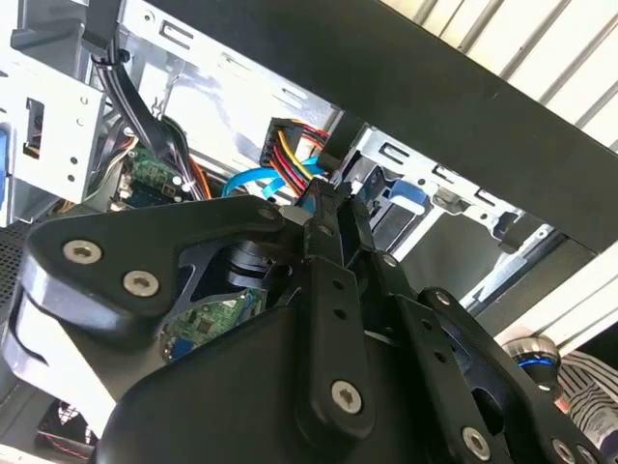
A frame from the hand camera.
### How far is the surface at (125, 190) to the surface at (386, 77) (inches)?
Best guess: 10.7 inches.

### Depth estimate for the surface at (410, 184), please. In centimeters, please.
About 17.3 centimeters from the camera.

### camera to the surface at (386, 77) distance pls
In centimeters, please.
Approximately 13.3 centimeters.

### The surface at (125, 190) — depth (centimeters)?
That's 33.1 centimeters.

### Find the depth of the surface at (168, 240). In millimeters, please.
Looks like 86 millimeters.

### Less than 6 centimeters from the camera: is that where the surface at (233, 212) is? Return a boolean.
False

